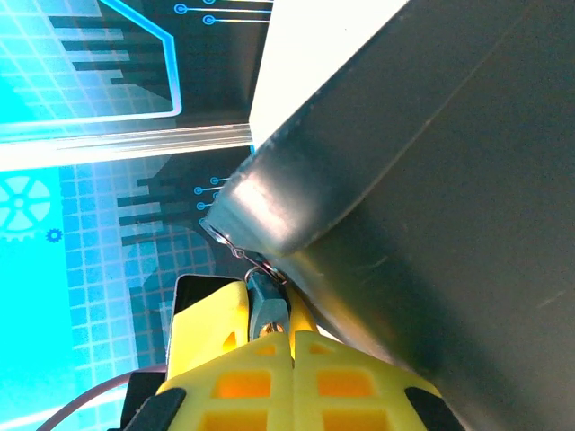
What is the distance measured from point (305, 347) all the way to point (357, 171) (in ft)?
0.14

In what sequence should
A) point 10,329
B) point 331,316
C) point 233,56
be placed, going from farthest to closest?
point 10,329
point 233,56
point 331,316

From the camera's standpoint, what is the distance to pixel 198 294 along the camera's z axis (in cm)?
20.4

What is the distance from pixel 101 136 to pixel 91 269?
0.923 feet

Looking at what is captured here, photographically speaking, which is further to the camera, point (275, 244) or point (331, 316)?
point (331, 316)

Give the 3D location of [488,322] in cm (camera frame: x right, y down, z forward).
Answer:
(3.8, 2.0, 6.6)

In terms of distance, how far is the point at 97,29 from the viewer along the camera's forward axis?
49.7 centimetres

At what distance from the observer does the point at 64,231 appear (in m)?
0.71

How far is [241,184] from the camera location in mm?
64

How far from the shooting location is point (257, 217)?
6.7 centimetres

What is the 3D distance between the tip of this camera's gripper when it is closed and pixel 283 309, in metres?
0.02

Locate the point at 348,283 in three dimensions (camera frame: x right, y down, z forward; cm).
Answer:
(1.2, 1.3, 7.3)

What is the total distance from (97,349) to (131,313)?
8.7cm

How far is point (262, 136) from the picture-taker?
0.67 m

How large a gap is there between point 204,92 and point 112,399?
0.61 meters

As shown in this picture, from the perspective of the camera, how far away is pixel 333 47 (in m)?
0.33

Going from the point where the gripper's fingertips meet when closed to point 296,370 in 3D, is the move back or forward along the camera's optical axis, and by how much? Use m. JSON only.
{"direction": "back", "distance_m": 0.023}

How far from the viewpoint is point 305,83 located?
411mm

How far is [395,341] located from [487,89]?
53 millimetres

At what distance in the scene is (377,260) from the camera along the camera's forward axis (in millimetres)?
68

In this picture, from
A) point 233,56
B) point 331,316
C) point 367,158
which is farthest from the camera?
point 233,56

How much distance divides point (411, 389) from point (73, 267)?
0.78 meters

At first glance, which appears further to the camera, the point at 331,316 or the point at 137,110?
the point at 137,110

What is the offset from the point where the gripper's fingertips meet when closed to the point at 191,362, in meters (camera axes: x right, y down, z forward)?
(-0.031, 0.010, 0.015)

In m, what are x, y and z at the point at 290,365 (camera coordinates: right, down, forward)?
(0.000, 0.030, 0.072)

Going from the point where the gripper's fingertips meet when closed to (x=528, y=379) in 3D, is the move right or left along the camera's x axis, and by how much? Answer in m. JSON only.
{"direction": "right", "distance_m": 0.045}

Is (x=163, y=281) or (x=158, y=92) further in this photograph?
(x=163, y=281)
